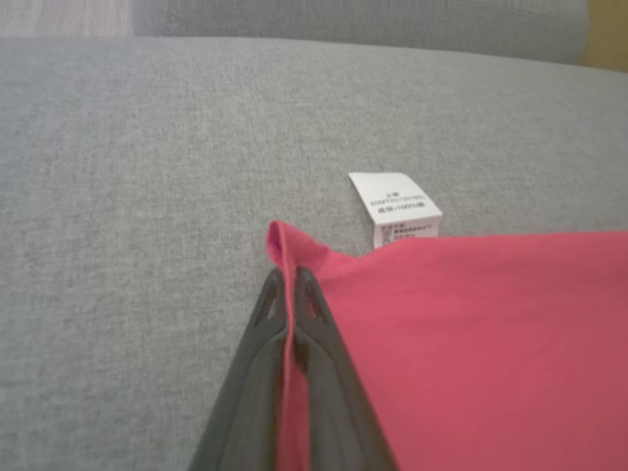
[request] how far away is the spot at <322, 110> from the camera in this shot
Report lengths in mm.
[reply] 157 mm
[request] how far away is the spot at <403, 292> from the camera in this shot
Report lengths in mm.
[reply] 115 mm
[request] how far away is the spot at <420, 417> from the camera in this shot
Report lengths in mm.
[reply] 94 mm
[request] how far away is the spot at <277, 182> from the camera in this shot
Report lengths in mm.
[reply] 129 mm
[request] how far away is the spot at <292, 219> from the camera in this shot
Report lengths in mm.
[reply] 121 mm
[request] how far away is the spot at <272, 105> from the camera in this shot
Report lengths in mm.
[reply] 152 mm
